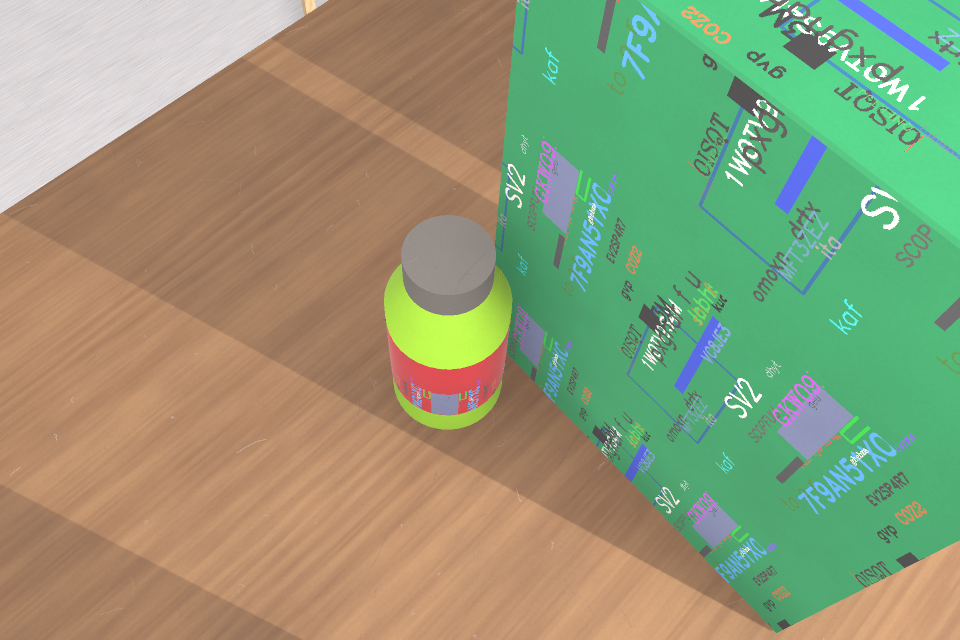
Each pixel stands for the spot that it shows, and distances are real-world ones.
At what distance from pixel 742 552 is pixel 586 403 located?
0.247ft

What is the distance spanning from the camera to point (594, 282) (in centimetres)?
27.0

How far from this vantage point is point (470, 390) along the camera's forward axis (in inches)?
12.63

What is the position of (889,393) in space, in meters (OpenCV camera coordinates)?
(0.090, 0.016, 0.193)

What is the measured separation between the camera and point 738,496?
0.912 ft

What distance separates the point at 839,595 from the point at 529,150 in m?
0.161

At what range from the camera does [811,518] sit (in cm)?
25.1

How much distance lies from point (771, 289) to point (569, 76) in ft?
0.233

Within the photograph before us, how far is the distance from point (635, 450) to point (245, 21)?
132.5 centimetres

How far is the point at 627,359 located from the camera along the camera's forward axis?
0.283m

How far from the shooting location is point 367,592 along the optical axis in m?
0.319

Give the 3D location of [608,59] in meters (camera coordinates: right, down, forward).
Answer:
(0.029, -0.060, 0.202)

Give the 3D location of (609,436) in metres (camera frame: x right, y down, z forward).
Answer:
(0.049, 0.044, 0.332)

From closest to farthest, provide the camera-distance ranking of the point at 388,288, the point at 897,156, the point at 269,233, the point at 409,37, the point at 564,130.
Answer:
the point at 897,156, the point at 564,130, the point at 388,288, the point at 269,233, the point at 409,37

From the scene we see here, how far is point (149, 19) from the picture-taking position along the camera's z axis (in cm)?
144.3

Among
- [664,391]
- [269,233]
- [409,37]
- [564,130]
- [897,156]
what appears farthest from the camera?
[409,37]

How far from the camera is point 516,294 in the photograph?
0.323 metres

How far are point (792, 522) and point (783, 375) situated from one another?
0.063 m

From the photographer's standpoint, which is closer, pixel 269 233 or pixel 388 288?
pixel 388 288

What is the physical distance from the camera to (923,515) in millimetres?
209

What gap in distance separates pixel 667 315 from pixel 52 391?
0.814 feet

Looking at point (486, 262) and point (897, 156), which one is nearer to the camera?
point (897, 156)

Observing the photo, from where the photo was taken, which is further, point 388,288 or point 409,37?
point 409,37
